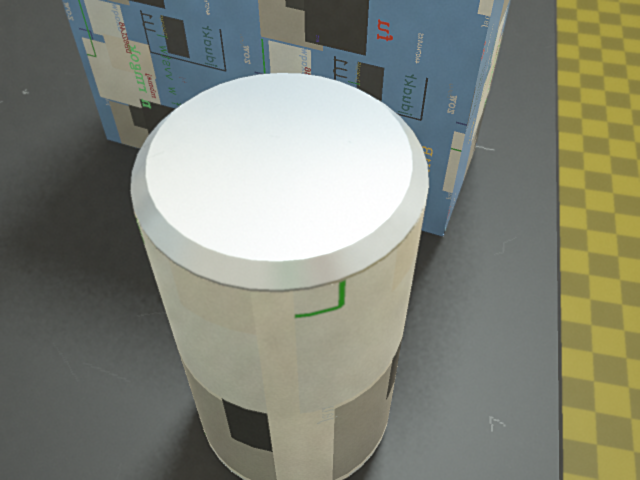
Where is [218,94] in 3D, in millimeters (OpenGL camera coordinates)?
(-24, 35, -164)

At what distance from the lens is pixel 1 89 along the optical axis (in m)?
0.357

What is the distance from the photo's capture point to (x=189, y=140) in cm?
15.4

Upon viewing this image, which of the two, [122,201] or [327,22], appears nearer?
[327,22]

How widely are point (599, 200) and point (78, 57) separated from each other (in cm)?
98.3

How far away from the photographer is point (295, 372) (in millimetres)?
160

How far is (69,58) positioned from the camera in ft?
1.225

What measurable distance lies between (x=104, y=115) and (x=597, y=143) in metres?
1.105

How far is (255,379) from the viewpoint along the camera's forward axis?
163 millimetres

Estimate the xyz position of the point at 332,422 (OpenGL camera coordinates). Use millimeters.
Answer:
(3, -49, -186)

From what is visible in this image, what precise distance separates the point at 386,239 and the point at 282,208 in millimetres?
22

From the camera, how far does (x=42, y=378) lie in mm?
253

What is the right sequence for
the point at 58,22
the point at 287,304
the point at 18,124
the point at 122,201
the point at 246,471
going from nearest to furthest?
the point at 287,304 < the point at 246,471 < the point at 122,201 < the point at 18,124 < the point at 58,22

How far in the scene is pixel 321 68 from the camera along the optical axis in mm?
251

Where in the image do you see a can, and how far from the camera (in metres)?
(285, 265), 0.133 metres

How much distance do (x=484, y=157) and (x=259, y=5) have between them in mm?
136

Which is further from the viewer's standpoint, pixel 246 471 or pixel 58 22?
pixel 58 22

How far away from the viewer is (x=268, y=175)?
0.147 meters
